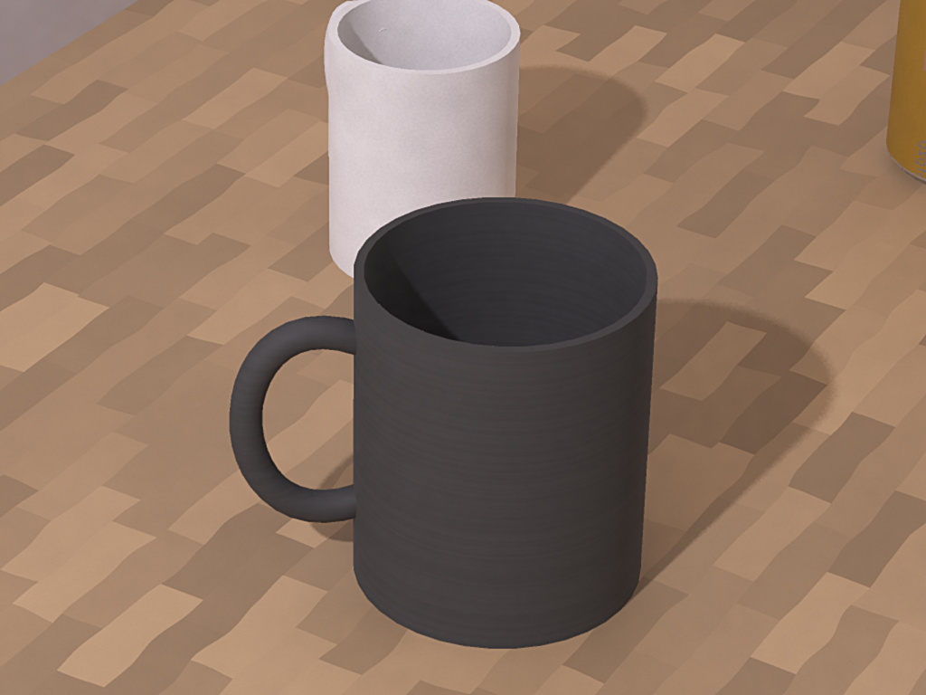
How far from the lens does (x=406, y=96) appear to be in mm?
1068

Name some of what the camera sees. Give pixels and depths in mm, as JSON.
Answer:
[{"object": "mug", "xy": [484, 434], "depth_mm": 898}]

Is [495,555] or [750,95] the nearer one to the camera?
[495,555]

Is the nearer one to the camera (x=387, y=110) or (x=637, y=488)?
(x=637, y=488)

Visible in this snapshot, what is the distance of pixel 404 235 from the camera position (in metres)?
0.947

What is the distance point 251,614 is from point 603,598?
10.5 cm

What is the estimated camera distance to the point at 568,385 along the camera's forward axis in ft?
2.930

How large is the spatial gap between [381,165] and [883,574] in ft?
0.763

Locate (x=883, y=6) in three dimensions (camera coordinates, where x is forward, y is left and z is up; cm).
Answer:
(130.9, -17.3, 14.0)

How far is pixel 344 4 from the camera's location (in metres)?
1.137

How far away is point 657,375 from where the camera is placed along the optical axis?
3.499 ft

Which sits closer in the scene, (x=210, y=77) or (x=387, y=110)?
(x=387, y=110)

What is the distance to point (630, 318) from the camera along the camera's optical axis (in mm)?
899

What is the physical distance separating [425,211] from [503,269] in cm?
3.4

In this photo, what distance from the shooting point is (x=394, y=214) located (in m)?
1.093

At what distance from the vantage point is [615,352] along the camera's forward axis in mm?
898

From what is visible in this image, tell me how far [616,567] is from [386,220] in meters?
0.200

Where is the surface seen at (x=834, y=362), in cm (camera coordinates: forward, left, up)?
(107.5, -12.5, -0.5)
